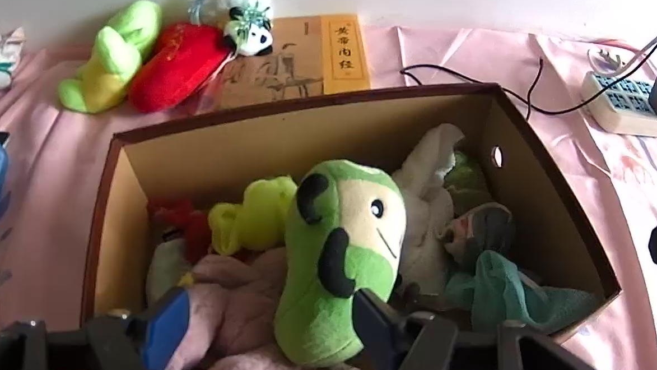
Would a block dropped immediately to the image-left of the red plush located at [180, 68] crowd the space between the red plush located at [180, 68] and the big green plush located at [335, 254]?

No

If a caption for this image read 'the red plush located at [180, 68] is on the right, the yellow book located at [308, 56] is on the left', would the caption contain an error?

Yes

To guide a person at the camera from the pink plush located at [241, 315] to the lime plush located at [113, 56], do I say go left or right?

Left

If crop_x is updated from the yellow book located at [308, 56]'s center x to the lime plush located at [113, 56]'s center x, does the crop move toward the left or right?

Left

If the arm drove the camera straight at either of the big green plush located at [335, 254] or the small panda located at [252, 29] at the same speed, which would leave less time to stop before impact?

The big green plush

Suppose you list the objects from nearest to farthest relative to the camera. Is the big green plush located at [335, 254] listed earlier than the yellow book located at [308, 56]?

Yes

